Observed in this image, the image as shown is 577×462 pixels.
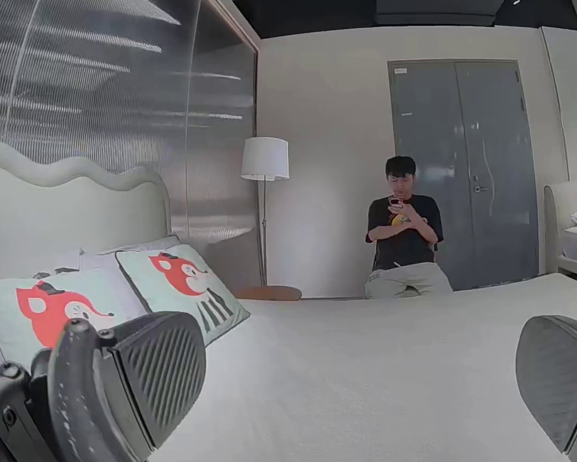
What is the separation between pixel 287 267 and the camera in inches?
121.35

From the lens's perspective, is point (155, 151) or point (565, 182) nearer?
point (155, 151)

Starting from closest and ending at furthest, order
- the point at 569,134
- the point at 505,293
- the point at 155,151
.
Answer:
1. the point at 505,293
2. the point at 155,151
3. the point at 569,134

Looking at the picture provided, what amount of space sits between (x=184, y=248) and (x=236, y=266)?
1.320 metres

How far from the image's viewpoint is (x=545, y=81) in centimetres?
216.8

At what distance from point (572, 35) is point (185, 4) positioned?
412.0 cm

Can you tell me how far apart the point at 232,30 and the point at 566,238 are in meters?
3.775

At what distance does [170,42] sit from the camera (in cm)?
163.4

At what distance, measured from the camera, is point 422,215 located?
5.838 ft

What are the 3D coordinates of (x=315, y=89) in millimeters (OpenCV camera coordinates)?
(237, -1427, 2893)

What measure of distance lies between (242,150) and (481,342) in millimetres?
2503

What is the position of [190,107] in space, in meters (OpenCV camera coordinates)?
(-0.706, -0.802, 1.953)

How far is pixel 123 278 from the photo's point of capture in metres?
1.010

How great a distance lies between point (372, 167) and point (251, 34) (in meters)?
1.879

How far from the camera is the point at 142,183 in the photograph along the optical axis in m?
1.456

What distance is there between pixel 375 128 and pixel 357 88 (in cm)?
46.5

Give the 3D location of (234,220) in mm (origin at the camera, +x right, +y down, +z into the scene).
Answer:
(-456, -79, 2584)

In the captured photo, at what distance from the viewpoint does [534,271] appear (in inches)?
97.44

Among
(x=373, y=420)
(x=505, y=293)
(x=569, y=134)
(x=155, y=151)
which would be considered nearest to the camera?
(x=373, y=420)

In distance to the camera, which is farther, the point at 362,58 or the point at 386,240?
the point at 362,58

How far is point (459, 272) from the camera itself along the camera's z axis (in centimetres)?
270.3

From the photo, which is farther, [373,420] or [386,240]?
[386,240]

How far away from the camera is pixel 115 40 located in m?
1.200
